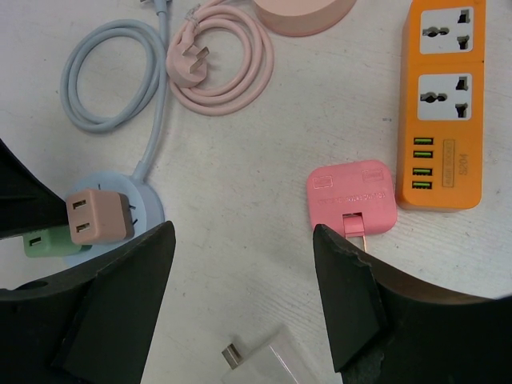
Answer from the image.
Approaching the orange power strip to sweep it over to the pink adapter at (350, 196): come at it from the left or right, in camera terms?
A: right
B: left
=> A
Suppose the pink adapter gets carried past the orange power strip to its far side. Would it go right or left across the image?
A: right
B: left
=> A
